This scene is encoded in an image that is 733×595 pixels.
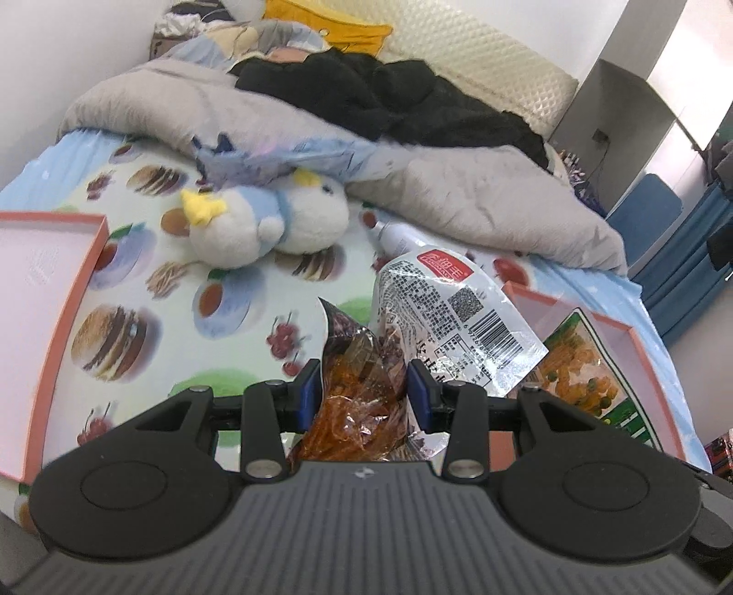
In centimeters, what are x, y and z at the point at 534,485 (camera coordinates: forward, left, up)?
(5.1, -3.2, -3.7)

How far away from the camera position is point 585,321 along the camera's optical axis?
211mm

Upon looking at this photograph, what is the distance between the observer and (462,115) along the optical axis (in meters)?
0.775

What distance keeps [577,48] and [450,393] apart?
89.75 inches

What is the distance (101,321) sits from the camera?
298 mm

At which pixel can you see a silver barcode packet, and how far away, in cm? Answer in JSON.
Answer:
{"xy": [453, 315], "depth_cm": 19.2}

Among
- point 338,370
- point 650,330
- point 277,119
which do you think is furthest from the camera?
point 650,330

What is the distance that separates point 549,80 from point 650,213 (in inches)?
37.28

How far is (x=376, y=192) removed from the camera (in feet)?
1.980

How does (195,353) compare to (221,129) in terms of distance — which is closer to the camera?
(195,353)

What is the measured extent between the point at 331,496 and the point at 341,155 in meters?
0.420

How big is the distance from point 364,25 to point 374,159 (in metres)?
1.380

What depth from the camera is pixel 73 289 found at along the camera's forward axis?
27.6 cm

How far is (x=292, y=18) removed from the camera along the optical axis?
125.3 centimetres

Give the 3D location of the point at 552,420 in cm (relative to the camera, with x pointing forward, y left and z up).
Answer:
(8.3, -5.4, -3.8)

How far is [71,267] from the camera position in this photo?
31.3cm

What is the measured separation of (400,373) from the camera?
14.7cm

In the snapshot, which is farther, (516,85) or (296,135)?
(516,85)
